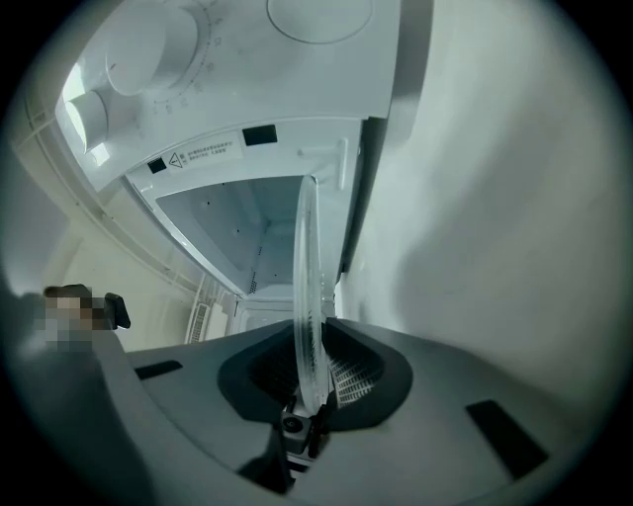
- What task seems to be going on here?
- A clear round plate seems to be getting put into or taken out of a microwave.
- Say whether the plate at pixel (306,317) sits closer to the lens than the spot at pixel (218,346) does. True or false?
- false
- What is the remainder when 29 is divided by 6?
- 5
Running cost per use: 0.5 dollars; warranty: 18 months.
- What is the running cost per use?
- 0.5 dollars
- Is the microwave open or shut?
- The microwave is open.
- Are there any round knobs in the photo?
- Yes, there are round white knobs at the upper left.
